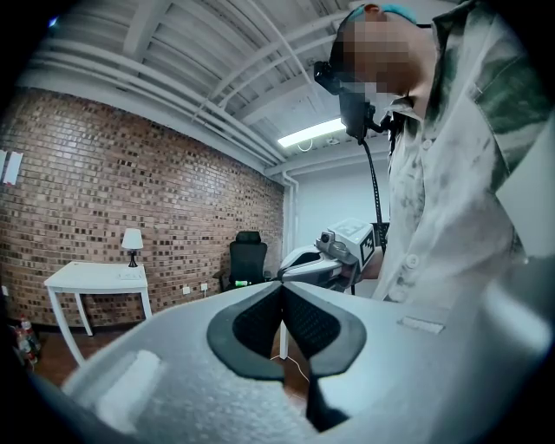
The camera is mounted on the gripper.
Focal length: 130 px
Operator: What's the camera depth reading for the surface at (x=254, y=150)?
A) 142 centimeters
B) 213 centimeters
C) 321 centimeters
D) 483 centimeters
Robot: B) 213 centimeters
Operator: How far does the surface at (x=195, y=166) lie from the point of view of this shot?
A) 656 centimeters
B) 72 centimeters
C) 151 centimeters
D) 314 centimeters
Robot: C) 151 centimeters
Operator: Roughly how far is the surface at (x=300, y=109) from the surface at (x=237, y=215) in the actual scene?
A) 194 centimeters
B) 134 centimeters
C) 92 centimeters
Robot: A) 194 centimeters
